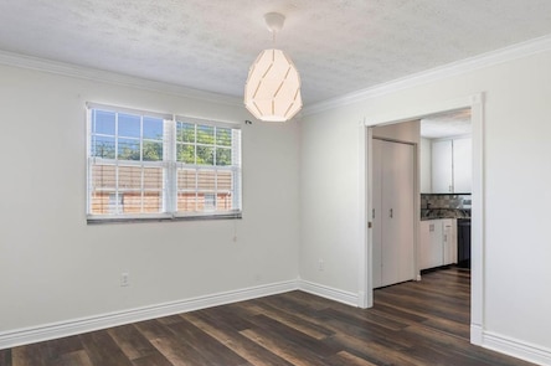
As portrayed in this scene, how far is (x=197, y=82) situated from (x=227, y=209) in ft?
5.02

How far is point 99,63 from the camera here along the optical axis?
372cm

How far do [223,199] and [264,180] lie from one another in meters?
0.60

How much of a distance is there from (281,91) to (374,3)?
0.80 meters

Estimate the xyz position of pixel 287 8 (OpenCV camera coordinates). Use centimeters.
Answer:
(9, -113, 247)

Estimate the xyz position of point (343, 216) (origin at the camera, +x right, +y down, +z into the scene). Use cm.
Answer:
(85, 42, 456)

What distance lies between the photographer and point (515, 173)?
2870 mm

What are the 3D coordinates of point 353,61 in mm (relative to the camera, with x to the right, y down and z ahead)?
(716, -1100, 3384)

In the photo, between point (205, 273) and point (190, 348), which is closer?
point (190, 348)

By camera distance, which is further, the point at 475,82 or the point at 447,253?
the point at 447,253

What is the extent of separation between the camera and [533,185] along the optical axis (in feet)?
9.04

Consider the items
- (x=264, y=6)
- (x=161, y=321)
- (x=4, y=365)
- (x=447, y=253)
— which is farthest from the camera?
(x=447, y=253)

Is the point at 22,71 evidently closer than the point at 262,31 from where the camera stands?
No

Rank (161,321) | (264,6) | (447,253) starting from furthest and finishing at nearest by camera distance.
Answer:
1. (447,253)
2. (161,321)
3. (264,6)

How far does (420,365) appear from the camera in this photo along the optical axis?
8.95 ft

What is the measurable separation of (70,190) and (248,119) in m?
2.12

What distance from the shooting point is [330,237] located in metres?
4.74

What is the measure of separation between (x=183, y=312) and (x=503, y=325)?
326 cm

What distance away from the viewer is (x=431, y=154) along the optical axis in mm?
7855

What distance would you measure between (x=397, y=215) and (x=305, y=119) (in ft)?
6.22

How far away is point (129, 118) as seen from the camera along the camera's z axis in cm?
416

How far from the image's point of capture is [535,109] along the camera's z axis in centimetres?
275

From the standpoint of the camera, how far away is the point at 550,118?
266cm
